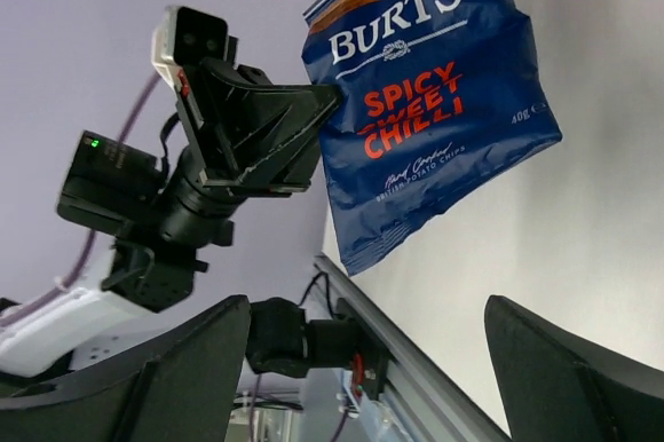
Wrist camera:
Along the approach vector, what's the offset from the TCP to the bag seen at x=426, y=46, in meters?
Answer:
Approximately 0.142m
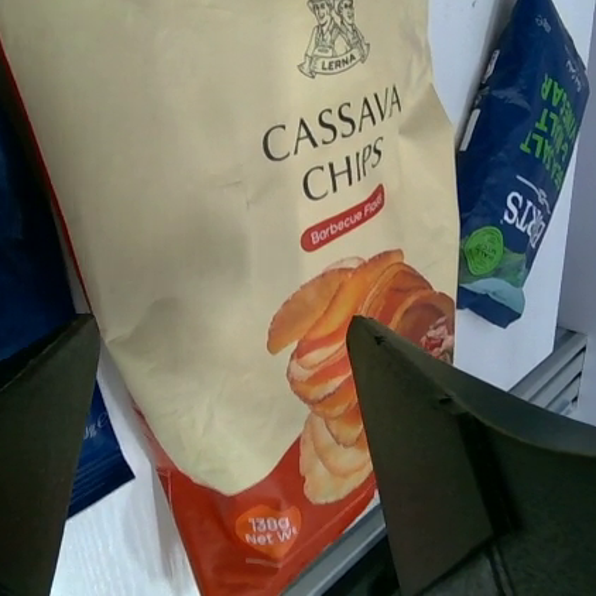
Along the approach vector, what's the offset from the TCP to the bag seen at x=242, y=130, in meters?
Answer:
Approximately 0.056m
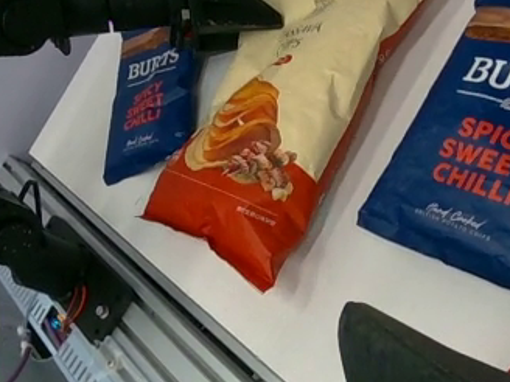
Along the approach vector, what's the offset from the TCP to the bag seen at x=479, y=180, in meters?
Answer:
Approximately 0.192m
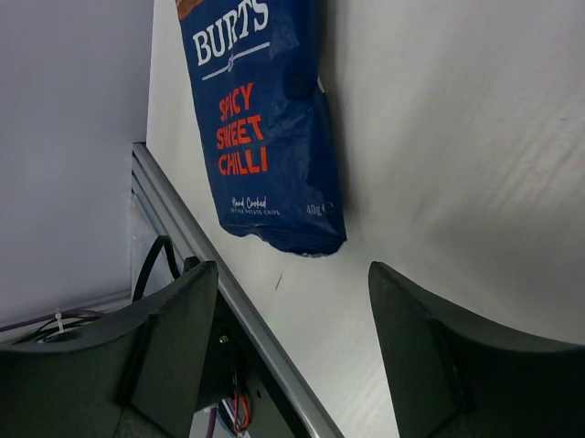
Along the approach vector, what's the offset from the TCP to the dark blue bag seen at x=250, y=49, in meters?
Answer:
Approximately 0.100m
